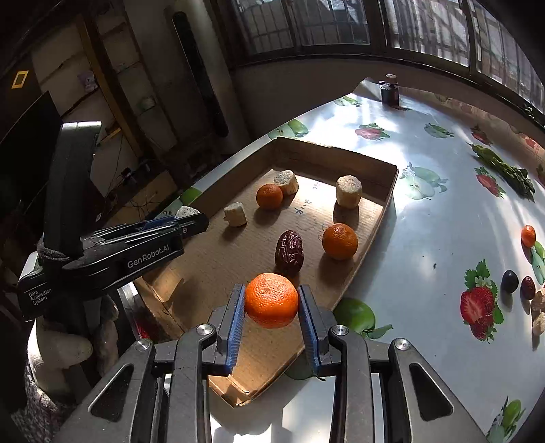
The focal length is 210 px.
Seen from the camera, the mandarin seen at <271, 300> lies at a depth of 11cm.
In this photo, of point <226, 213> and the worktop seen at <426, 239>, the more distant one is point <226, 213>.
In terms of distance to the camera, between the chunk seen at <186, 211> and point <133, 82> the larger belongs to point <133, 82>.
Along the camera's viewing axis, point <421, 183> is 24cm out.
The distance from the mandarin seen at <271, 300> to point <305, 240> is 13cm.
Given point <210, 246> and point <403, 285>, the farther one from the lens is point <210, 246>.
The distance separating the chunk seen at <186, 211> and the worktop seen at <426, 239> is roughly 27cm.
